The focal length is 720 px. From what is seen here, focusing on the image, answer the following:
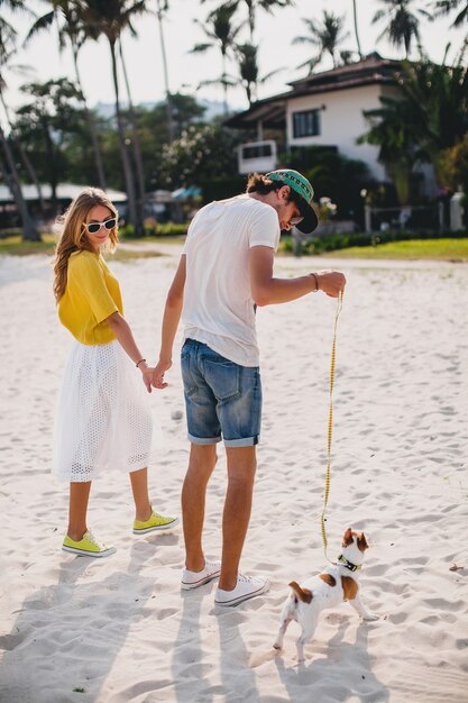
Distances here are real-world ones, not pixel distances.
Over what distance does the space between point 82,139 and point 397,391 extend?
60.5 metres

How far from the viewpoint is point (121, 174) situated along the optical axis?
2485 inches

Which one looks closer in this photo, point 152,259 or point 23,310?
point 23,310

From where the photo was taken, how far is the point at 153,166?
6444 centimetres

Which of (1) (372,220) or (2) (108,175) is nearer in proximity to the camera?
(1) (372,220)

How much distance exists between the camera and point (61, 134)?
197 ft

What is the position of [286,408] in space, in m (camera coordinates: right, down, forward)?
(0.46, 0.50, 6.35)

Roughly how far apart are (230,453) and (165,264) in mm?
17341

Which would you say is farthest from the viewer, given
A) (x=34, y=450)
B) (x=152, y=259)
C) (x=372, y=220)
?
(x=372, y=220)

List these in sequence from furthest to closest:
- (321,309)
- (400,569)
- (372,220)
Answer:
(372,220) → (321,309) → (400,569)

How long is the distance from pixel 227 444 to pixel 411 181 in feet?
93.7

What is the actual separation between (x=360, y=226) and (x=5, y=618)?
93.8 feet

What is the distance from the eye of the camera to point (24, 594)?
135 inches

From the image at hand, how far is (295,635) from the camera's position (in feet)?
9.73

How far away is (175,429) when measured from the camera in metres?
5.98

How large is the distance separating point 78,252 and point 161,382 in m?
0.82

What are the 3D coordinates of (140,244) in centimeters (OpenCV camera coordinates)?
(-392, -451, 3048)

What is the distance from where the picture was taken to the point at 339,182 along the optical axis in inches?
1214

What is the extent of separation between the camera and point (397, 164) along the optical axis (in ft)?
92.6

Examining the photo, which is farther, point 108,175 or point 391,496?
point 108,175

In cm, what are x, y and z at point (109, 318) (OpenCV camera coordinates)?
(-62, -16, 359)

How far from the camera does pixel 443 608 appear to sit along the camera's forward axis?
121 inches

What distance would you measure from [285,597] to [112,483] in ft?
6.43
